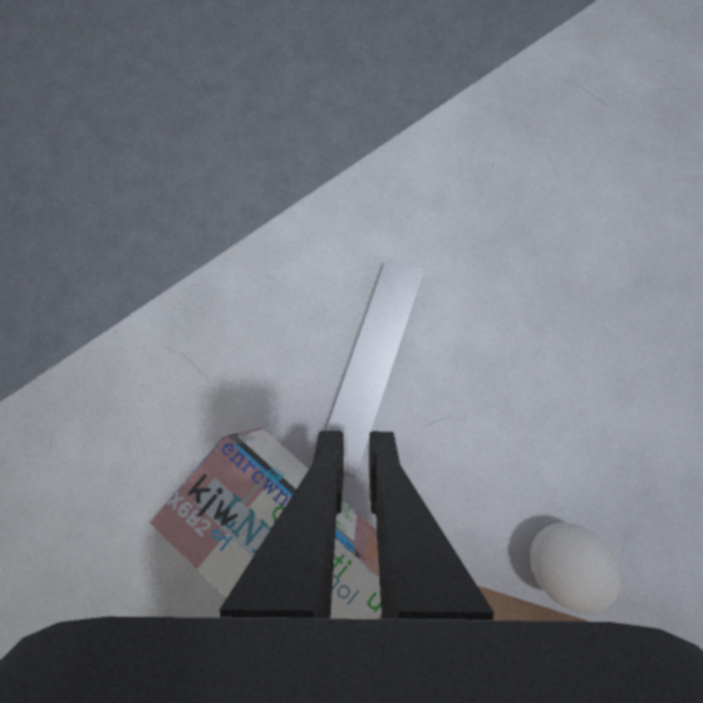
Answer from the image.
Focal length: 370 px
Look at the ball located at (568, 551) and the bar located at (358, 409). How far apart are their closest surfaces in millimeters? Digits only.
99
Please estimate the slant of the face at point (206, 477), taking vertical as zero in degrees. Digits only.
90
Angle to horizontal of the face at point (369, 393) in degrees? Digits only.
0
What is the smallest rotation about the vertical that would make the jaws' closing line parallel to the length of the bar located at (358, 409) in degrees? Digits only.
71
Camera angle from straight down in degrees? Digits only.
8
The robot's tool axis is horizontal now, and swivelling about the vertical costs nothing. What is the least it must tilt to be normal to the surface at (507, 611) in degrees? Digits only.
0
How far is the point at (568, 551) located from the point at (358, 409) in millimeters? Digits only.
124
